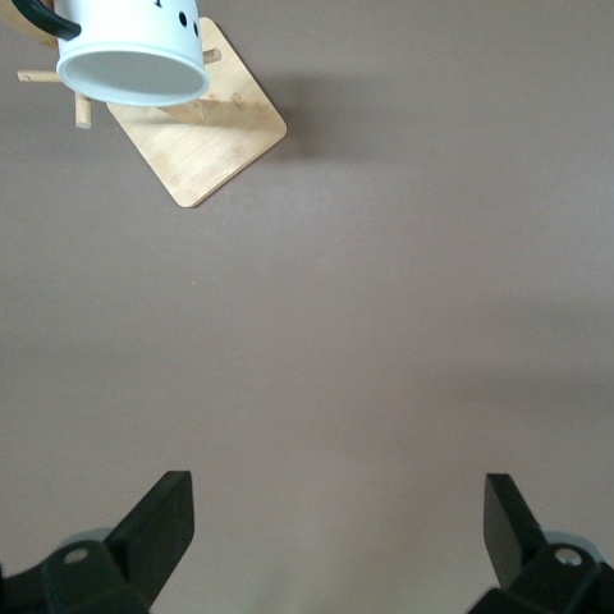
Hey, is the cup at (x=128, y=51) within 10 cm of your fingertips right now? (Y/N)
N.
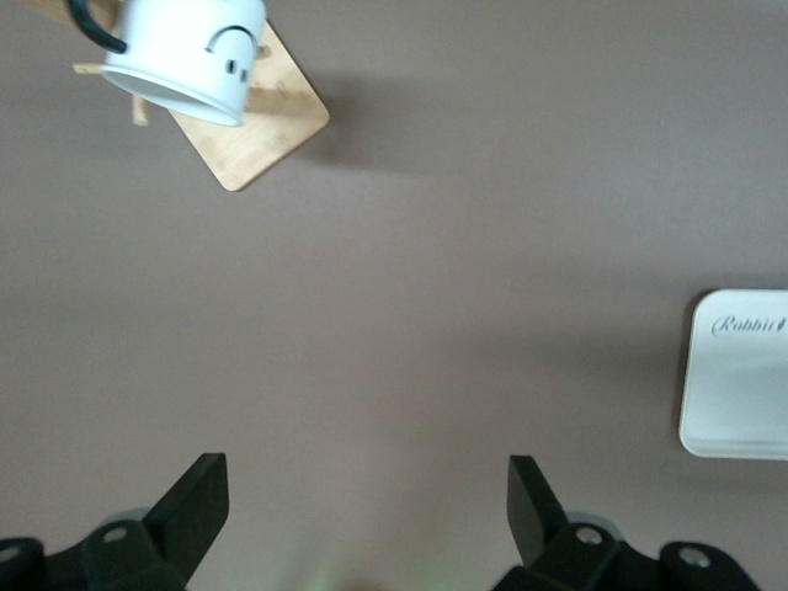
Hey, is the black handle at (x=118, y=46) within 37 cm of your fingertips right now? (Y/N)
Y.
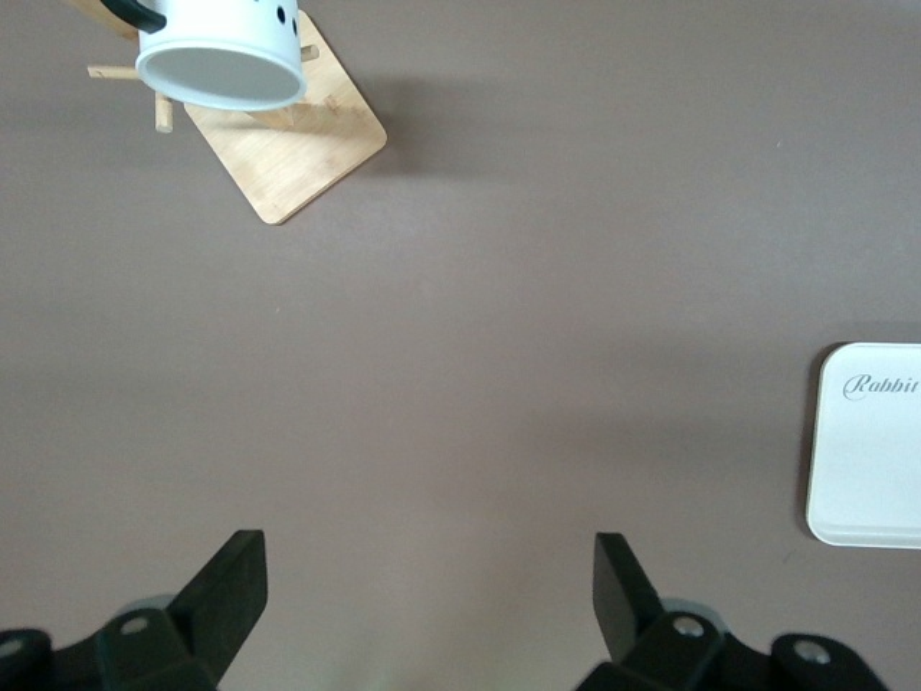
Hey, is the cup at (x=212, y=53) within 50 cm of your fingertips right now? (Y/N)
Y.
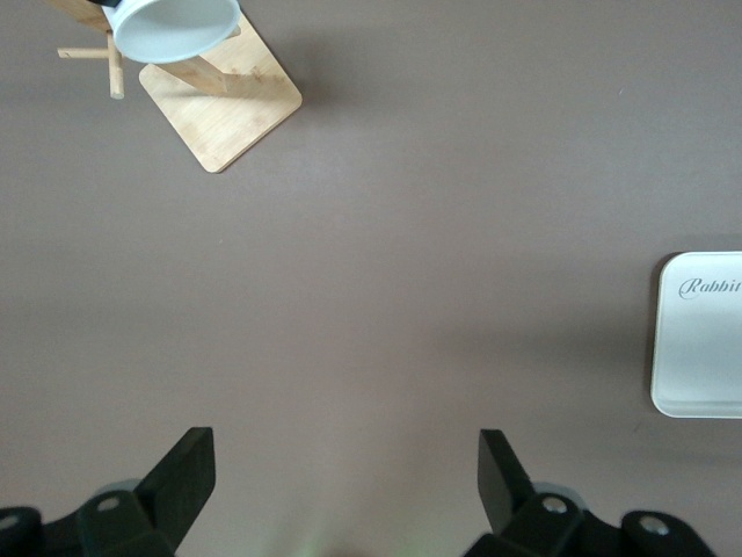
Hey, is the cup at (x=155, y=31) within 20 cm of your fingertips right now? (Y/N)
N.
